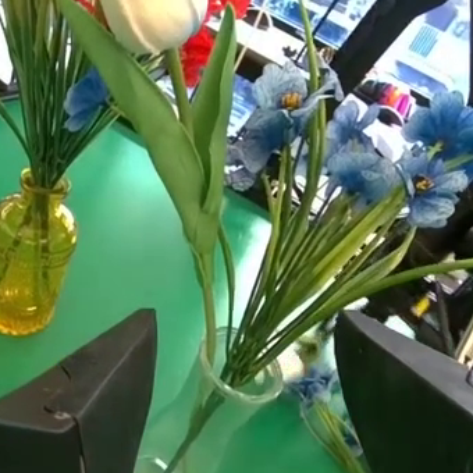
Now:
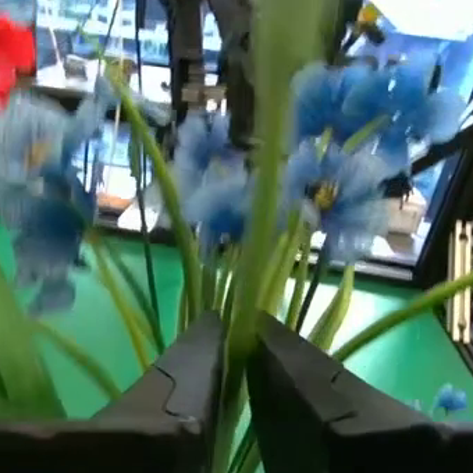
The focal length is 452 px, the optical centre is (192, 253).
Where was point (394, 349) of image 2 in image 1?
hidden
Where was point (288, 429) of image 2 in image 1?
on the gripper
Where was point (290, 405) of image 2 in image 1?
on the gripper
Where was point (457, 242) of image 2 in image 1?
out of view
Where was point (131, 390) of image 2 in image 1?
on the gripper
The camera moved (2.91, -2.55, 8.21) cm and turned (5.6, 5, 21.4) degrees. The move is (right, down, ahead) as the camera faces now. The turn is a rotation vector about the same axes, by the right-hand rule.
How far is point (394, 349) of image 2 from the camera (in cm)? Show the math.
Same point in image 1: hidden, so can't triangulate
Estimated depth ≈ 53.4 cm
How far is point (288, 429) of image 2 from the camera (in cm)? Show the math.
Same point in image 1: it moves with the camera, so can't triangulate
Estimated depth ≈ 7.3 cm
